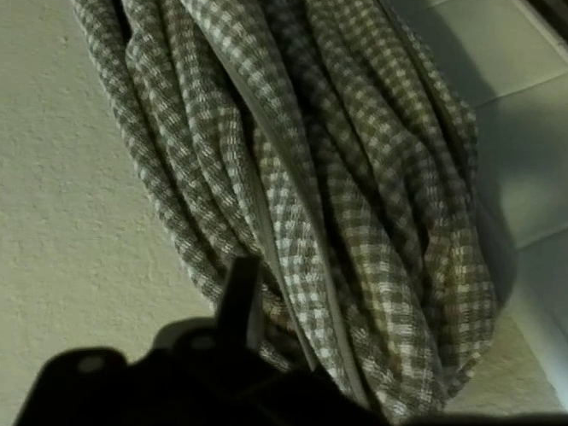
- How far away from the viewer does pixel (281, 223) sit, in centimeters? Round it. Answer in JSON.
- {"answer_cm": 31}
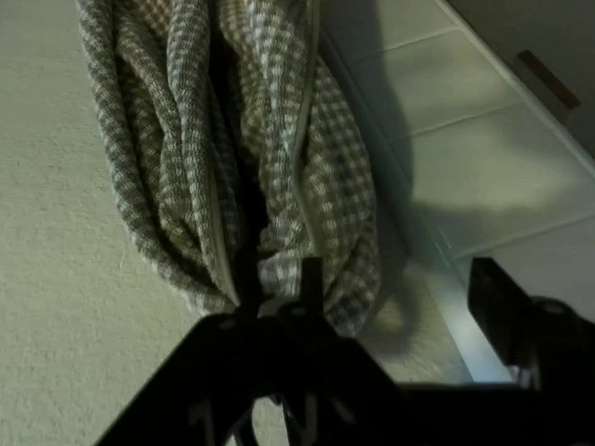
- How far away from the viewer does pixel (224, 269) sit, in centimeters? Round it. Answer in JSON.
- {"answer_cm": 23}
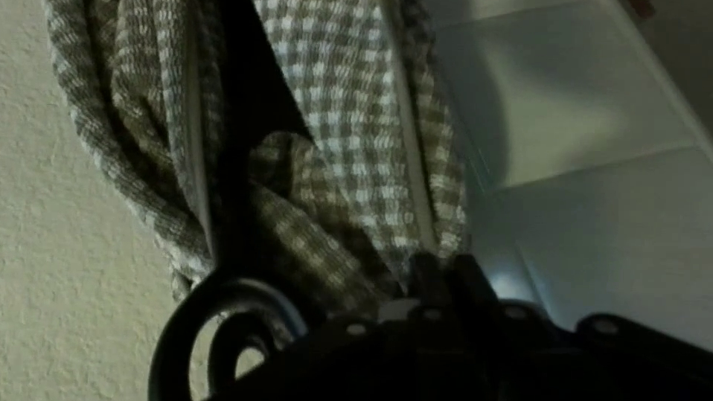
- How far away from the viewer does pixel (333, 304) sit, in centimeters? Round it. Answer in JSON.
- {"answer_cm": 19}
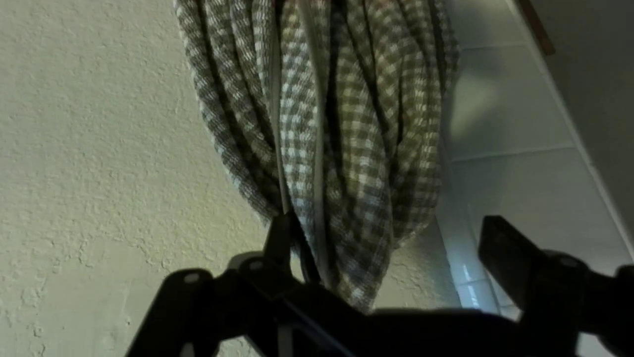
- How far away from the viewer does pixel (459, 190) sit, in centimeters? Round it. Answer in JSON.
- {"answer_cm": 28}
